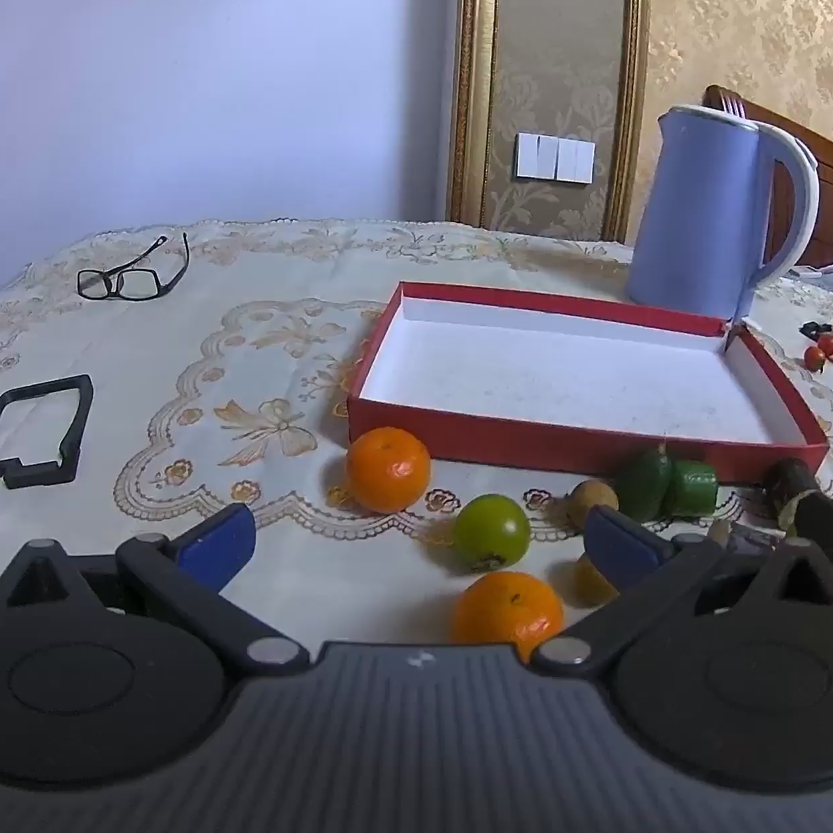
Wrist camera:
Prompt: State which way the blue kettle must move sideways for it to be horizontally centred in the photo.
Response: Left

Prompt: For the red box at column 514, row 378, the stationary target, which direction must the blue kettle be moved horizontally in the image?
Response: Left

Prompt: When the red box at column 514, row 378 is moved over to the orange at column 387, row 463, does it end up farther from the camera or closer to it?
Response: Closer

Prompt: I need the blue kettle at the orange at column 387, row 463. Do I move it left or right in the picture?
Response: Left

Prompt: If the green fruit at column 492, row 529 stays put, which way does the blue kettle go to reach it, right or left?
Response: Left

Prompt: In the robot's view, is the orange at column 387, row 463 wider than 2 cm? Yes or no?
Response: Yes

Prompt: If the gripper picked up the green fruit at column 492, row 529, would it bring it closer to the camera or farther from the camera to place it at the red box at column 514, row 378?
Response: Farther

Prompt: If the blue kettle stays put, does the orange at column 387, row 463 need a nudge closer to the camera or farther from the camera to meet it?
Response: Farther

